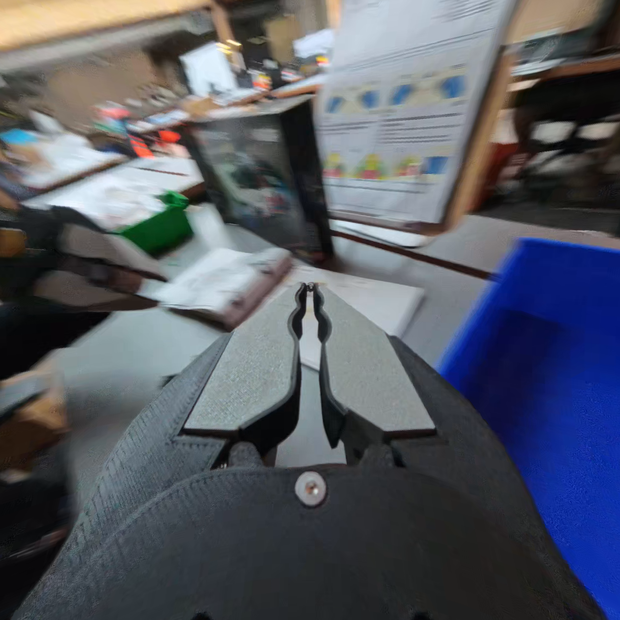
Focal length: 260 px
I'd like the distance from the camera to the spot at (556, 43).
The camera is 40.0 inches from the spot at (556, 43).
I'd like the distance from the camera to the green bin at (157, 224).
The camera is 28.5 inches from the green bin at (157, 224).
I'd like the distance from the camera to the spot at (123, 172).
The camera is 60.0 inches from the spot at (123, 172).
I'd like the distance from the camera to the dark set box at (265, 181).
The camera is 19.3 inches from the dark set box at (265, 181).
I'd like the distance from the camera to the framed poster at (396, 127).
The camera is 16.6 inches from the framed poster at (396, 127).
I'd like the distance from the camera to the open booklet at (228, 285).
The camera is 18.8 inches from the open booklet at (228, 285).
